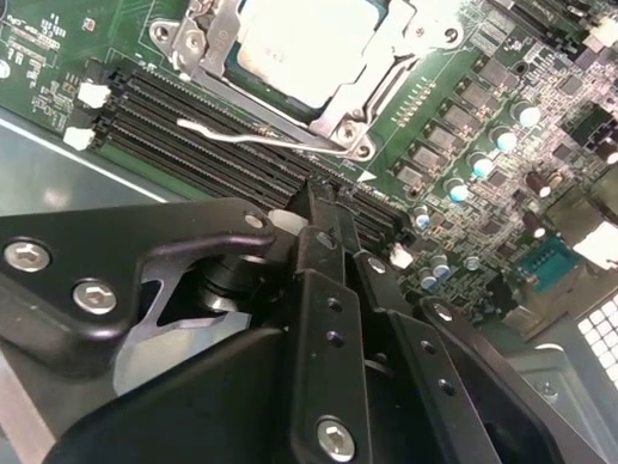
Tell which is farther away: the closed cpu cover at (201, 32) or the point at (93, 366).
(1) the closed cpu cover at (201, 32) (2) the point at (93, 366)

1

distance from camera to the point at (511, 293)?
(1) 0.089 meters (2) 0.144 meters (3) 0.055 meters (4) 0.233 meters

4

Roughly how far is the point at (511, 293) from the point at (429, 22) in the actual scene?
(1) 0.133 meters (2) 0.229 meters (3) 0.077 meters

1

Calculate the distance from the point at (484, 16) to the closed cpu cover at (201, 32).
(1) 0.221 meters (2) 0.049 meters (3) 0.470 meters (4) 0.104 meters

4

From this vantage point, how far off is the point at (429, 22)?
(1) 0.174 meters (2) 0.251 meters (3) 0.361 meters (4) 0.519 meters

1

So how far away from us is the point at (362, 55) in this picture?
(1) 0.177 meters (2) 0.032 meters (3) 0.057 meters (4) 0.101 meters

1

